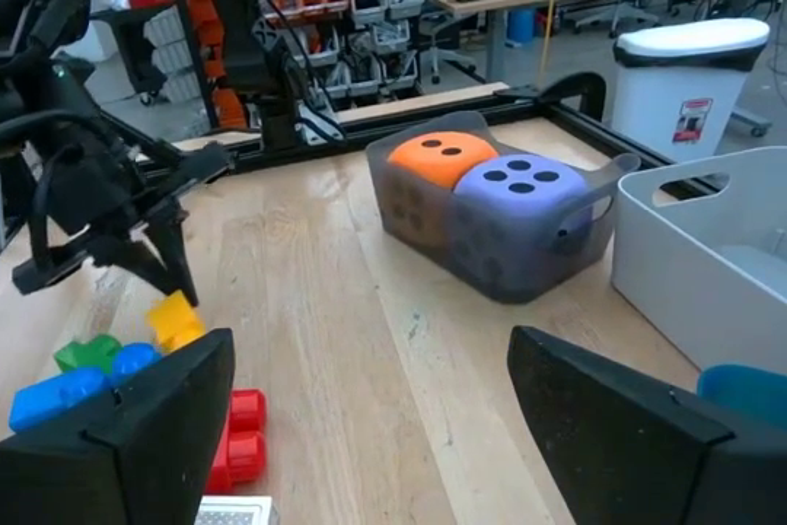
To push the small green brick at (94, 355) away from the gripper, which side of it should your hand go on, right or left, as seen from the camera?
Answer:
right
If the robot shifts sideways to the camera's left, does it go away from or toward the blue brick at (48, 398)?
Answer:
toward
